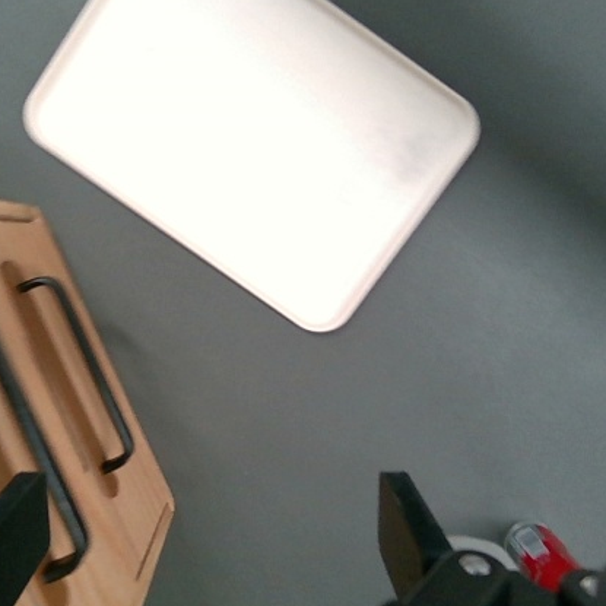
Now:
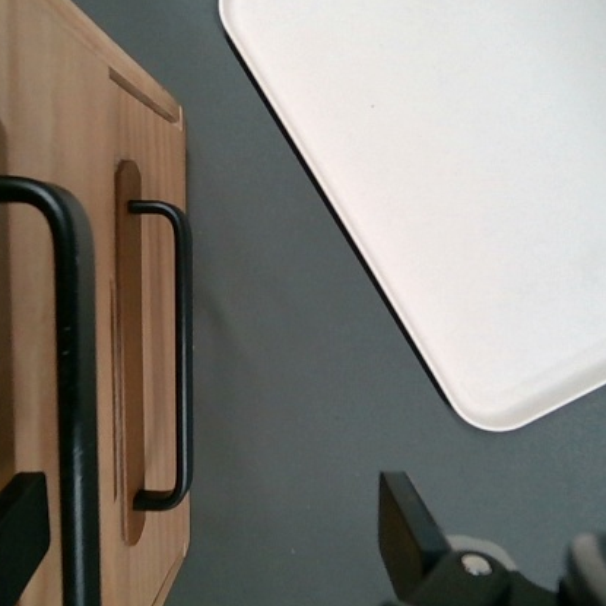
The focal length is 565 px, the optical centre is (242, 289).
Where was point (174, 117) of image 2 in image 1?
[30, 217]
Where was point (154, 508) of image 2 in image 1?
[116, 467]
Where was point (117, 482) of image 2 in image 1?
[84, 460]
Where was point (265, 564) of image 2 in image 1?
[232, 491]
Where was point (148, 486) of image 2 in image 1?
[110, 457]
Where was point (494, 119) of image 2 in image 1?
[240, 129]
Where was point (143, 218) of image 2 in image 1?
[33, 292]
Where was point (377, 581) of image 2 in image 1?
[311, 466]
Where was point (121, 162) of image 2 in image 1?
[2, 264]
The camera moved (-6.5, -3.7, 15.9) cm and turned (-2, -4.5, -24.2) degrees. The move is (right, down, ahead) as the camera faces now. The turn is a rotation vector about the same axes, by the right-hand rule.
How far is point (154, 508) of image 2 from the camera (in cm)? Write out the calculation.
Same point in image 1: (116, 467)
Lens distortion: small
With the camera's turn undone = (116, 467) rotated by (2, 4.5, 24.2) degrees = (106, 387)
Disparity in y = 387 - 508 = -121 px
Pixels from centre = 387 - 289 = 98 px
Depth = (focal length · move down - pixels from centre · move ahead) / disparity = (565 · (-3.7) - 98 · 15.9) / (-121) = (-2090.5 - 1558.2) / (-121) = -3648.7 / (-121) = 30.2 cm
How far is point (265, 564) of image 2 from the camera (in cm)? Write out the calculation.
Same point in image 1: (232, 491)
Lens distortion: small
With the camera's turn undone = (232, 491) rotated by (2, 4.5, 24.2) degrees = (198, 457)
Disparity in y = 457 - 564 = -107 px
Pixels from centre = 457 - 289 = 168 px
Depth = (focal length · move down - pixels from centre · move ahead) / disparity = (565 · (-3.7) - 168 · 15.9) / (-107) = (-2090.5 - 2671.2) / (-107) = -4761.7 / (-107) = 44.5 cm
